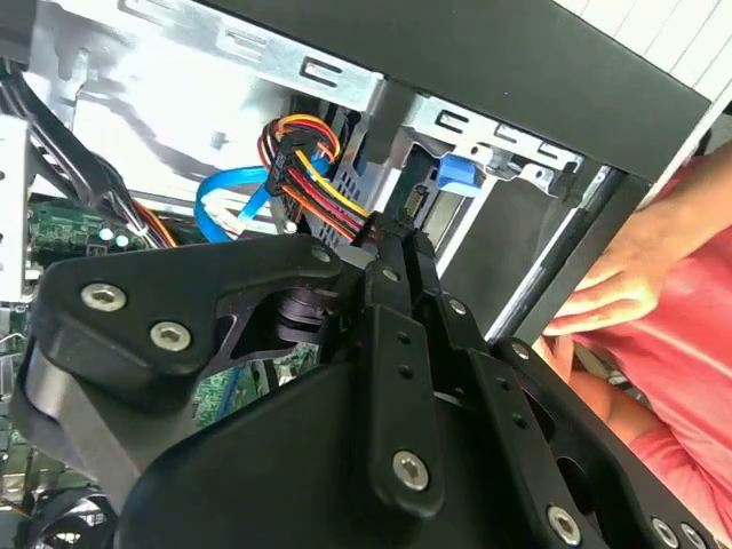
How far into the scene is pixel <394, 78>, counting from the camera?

5.2 inches

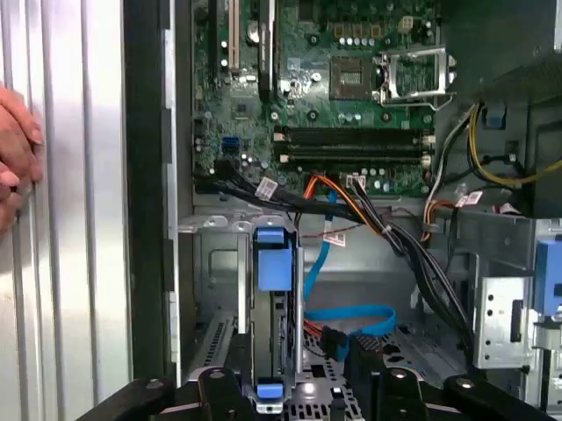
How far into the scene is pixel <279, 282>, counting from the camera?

8.8 inches

